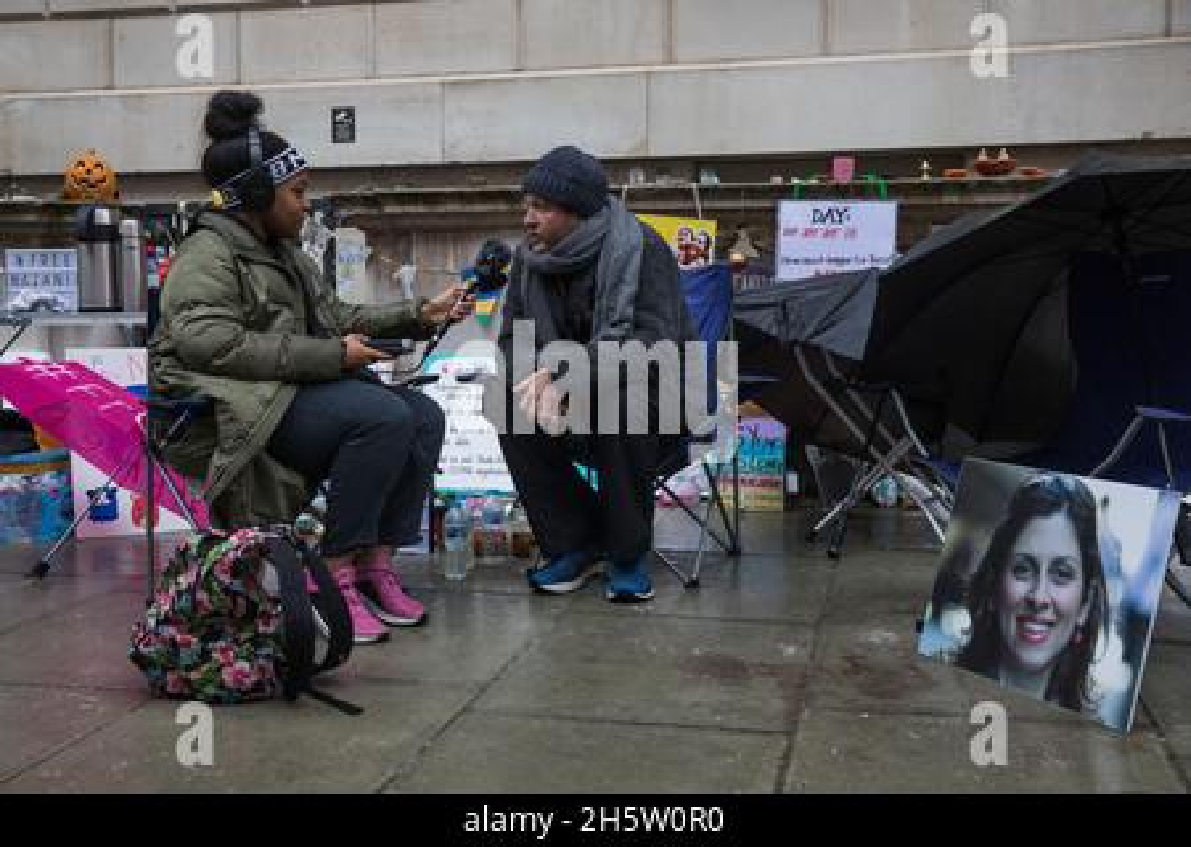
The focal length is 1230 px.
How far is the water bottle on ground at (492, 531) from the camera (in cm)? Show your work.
Endpoints: (490, 495), (490, 559)
Real span ~ 27.7 cm
Span in pixels = 559 - 495 = 64 px
Distance = focal length * real span / span in pixels = 1230 * 27.7 / 64 = 532.4 cm
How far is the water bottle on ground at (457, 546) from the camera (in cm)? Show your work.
Endpoints: (457, 501), (457, 580)
Real span ~ 34.0 cm
Span in pixels = 580 - 501 = 79 px
Distance = focal length * real span / span in pixels = 1230 * 34.0 / 79 = 529.4 cm
